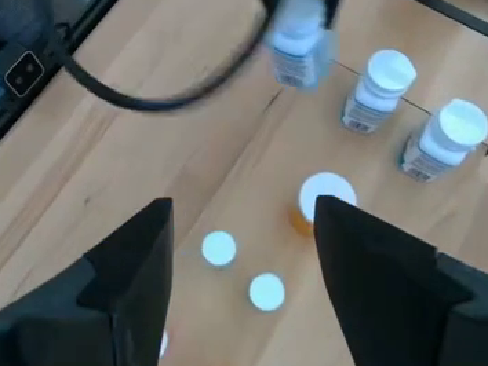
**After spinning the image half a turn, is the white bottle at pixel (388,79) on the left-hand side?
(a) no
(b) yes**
b

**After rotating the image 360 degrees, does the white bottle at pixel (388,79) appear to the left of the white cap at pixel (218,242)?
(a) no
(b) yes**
a

